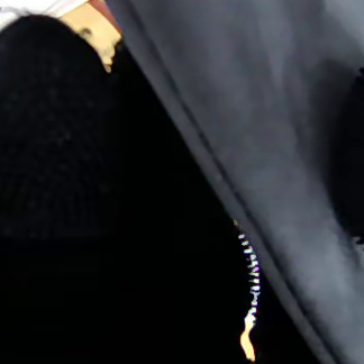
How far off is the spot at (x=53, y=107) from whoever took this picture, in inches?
Maybe 2.9in.
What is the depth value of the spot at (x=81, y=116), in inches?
Roughly 3.0in.
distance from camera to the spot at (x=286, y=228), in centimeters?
Its depth is about 8.6cm.
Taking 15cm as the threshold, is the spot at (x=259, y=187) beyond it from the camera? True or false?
false
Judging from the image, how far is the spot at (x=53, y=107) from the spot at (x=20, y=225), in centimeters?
Approximately 1.6cm.
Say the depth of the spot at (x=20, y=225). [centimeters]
The depth is 7.8cm.
